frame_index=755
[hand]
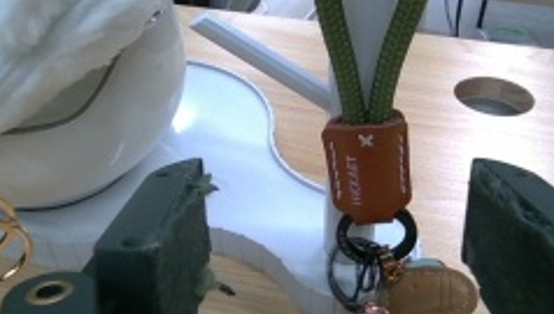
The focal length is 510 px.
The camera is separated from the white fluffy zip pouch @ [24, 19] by 12.8 centimetres.
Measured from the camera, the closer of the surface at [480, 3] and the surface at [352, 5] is the surface at [352, 5].
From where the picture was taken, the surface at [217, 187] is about 23.3 centimetres away.
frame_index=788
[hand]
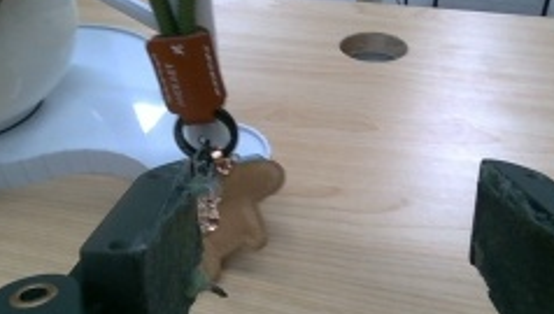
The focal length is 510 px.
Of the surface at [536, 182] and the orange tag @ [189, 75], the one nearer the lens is the surface at [536, 182].
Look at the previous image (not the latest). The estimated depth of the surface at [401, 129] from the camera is 14.3 centimetres.
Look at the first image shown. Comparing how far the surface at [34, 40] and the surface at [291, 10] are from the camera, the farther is the surface at [291, 10].
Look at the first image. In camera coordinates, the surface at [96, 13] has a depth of 14.2 centimetres.
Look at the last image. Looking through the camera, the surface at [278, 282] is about 20.2 centimetres away.
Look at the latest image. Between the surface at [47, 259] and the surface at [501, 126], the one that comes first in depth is the surface at [47, 259].
